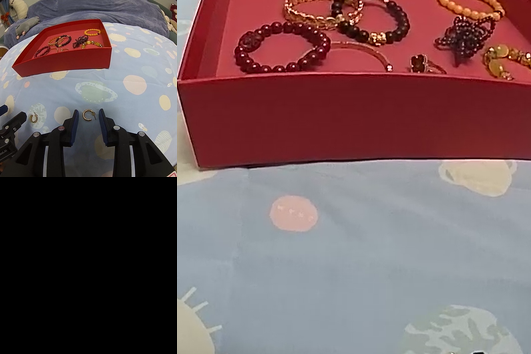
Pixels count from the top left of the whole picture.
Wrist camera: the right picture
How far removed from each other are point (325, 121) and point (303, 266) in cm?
5.9

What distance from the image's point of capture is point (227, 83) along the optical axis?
0.145 metres

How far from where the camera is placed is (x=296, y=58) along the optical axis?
0.244 metres

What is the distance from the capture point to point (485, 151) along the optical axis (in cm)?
19.7

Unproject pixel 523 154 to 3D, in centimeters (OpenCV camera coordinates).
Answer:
(8.9, -1.4, 20.3)

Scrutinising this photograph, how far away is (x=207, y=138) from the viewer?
16.4 cm

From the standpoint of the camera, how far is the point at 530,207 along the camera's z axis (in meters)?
0.186

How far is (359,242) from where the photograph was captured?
162 millimetres

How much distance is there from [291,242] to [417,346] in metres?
0.063

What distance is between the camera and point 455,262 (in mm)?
161

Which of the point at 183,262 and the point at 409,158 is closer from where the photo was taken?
the point at 183,262

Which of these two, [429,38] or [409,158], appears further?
[429,38]

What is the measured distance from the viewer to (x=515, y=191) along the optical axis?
19.1 cm

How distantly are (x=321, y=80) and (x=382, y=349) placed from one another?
0.100 meters

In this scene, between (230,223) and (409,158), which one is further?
(409,158)

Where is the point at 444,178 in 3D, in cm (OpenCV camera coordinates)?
(4.3, 0.0, 19.0)

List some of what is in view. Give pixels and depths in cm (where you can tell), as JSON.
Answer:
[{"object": "small ring", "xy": [425, 65]}, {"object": "matt red cardboard box", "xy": [408, 128], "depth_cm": 17.8}]
